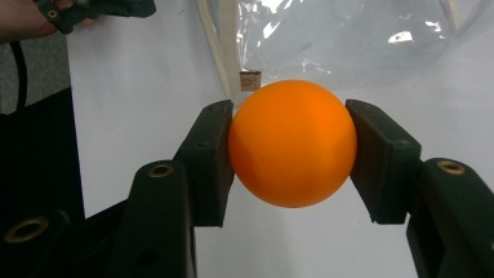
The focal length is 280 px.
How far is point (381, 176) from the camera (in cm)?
8.0
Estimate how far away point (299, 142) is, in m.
0.09
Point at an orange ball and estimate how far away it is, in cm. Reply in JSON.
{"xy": [293, 137], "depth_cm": 8.6}
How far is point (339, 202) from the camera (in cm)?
25.0
